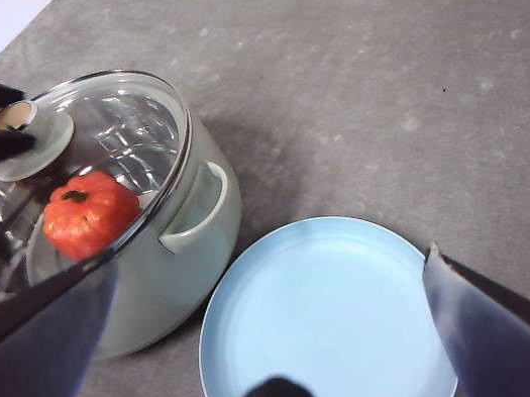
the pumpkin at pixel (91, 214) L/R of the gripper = left
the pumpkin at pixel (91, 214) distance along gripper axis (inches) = 8.9
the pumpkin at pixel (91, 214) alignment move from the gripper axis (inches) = 5.9 left, 3.9 down
